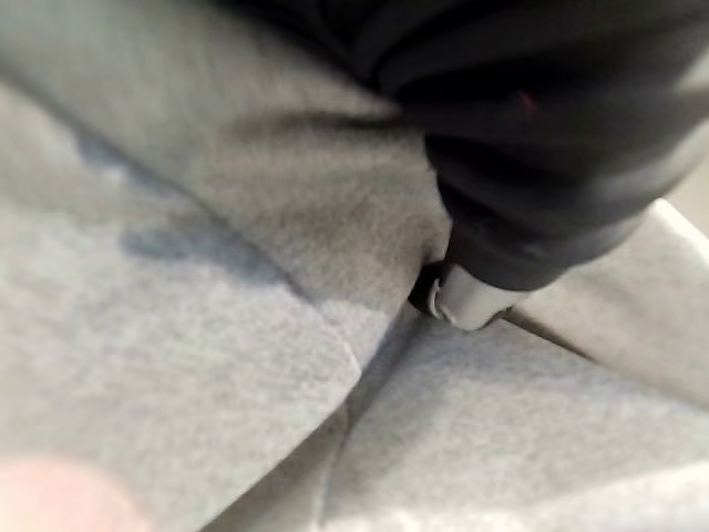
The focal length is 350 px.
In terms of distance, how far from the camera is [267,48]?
0.063 m

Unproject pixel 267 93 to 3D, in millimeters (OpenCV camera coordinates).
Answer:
(-18, -38, 68)

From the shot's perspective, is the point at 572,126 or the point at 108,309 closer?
the point at 572,126

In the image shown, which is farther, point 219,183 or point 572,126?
point 219,183

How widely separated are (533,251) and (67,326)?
9.3 centimetres

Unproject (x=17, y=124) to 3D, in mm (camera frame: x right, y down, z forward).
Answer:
(-54, -25, 53)

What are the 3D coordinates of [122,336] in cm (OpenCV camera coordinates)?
(-5.1, 1.1, 7.4)

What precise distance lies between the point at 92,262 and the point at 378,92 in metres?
0.066

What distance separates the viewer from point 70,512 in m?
0.072

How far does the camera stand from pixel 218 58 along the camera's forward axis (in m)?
0.062

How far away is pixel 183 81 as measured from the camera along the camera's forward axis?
63 mm

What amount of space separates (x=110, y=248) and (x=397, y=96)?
0.066 meters

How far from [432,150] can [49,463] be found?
0.100 meters

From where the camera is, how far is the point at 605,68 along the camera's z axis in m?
0.039

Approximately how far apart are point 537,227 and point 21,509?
10.0 cm

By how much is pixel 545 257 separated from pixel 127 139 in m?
0.084

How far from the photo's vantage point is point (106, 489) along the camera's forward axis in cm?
6.9

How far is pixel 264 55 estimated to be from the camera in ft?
0.207

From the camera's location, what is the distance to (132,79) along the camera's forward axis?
0.060 m

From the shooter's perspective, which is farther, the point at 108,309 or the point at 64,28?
the point at 108,309

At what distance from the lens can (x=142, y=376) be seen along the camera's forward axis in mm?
76
